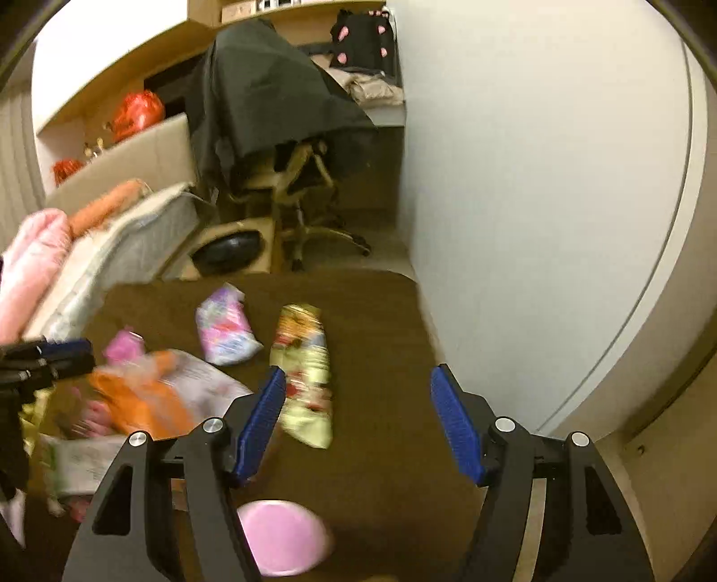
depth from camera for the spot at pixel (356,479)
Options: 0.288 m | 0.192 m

0.192 m

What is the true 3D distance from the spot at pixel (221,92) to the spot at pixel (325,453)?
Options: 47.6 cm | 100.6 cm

100.6 cm

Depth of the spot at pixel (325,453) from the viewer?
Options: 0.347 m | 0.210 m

0.210 m

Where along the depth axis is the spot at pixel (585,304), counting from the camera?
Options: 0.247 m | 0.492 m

0.247 m

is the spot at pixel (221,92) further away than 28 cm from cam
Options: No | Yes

Yes

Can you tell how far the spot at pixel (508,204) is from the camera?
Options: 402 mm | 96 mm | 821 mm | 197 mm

402 mm

